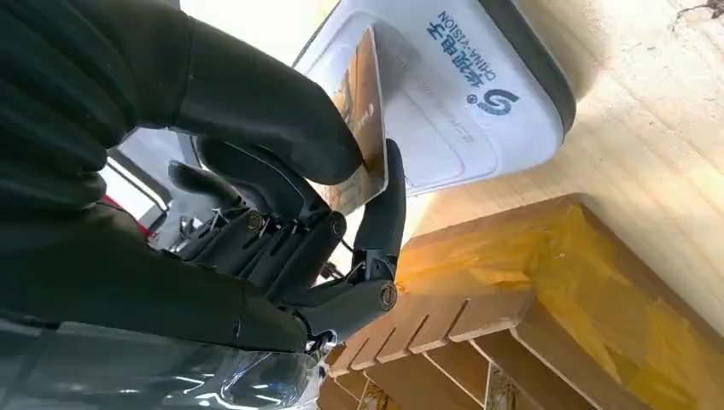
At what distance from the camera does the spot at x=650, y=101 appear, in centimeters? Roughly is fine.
12
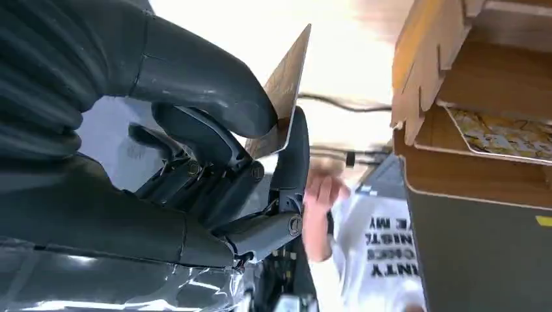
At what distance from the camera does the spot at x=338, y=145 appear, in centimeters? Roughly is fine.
46
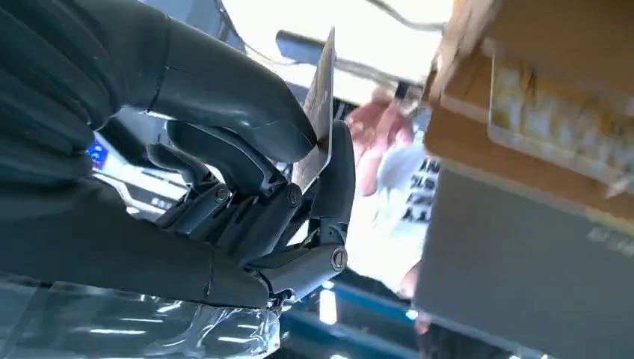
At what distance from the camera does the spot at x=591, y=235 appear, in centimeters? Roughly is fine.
30
